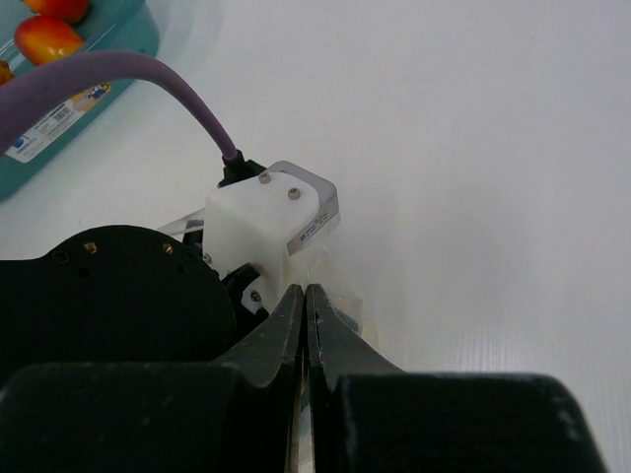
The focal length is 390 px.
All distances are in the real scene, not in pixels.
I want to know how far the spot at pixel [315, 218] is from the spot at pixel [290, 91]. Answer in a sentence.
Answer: The segment joining the spot at pixel [315, 218] and the spot at pixel [290, 91] has a length of 28.3 cm.
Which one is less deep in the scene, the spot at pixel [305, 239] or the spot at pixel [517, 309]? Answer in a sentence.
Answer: Weighing the spot at pixel [305, 239] against the spot at pixel [517, 309] for camera distance, the nearer is the spot at pixel [305, 239].
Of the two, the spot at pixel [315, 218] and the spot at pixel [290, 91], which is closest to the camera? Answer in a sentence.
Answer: Checking the spot at pixel [315, 218] against the spot at pixel [290, 91], the one with less depth is the spot at pixel [315, 218].
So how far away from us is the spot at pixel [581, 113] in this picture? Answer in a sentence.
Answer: The spot at pixel [581, 113] appears at a camera distance of 34.4 cm.
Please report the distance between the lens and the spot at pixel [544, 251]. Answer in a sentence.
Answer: The spot at pixel [544, 251] has a depth from the camera of 31.6 cm.
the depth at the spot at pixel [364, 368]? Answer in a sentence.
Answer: The spot at pixel [364, 368] lies at roughly 7.5 cm from the camera.
